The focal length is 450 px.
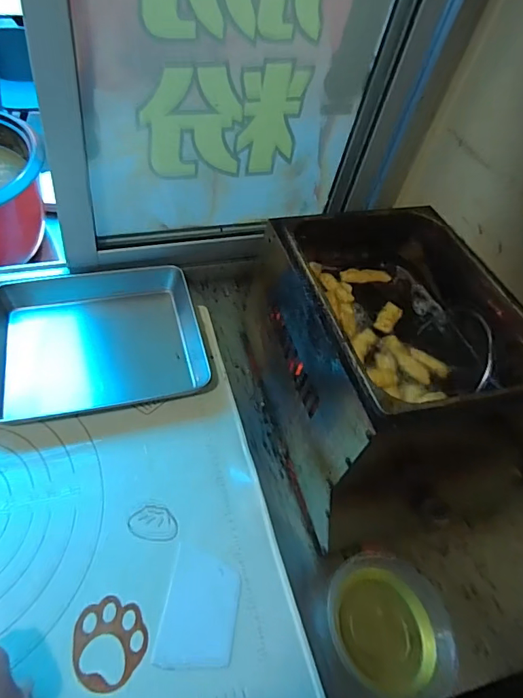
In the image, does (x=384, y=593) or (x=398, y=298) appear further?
(x=398, y=298)

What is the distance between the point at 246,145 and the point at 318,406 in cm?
47.4

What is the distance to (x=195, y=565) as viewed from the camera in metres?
0.644

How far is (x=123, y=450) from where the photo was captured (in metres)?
0.714

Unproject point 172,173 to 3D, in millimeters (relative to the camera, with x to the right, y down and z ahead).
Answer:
(-161, -321, 760)

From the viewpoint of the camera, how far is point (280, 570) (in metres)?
0.664

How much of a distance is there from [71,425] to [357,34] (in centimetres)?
77.2

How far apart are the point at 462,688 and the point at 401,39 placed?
2.830ft

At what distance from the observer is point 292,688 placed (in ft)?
1.975

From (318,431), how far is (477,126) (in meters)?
0.585

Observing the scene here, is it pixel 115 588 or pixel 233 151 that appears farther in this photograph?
pixel 233 151

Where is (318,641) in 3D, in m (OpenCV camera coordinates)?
(0.060, 0.337, 0.631)

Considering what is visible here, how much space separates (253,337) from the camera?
2.686ft

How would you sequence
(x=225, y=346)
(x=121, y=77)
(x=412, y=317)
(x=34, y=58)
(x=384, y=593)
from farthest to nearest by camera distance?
(x=225, y=346) → (x=412, y=317) → (x=384, y=593) → (x=121, y=77) → (x=34, y=58)

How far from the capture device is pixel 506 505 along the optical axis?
76.7 cm

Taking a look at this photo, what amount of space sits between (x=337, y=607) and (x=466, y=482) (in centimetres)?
24.3

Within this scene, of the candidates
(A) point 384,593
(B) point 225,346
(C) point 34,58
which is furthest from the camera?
(B) point 225,346

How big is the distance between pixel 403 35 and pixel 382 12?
1.93 inches

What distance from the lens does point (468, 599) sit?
2.280ft

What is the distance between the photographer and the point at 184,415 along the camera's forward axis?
2.511 ft

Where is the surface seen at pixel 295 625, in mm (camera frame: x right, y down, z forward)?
(33, 324, 635)

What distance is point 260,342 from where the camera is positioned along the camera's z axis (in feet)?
2.570

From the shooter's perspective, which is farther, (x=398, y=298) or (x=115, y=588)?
(x=398, y=298)
